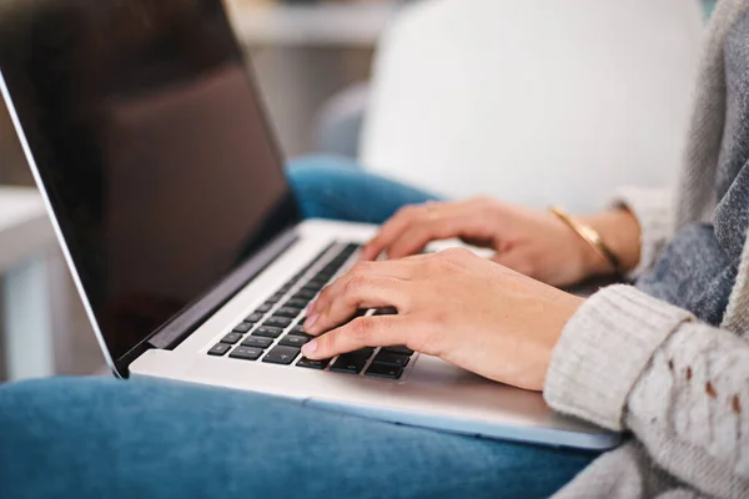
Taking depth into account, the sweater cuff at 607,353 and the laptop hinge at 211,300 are 247mm apart.
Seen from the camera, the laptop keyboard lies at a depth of 624mm.
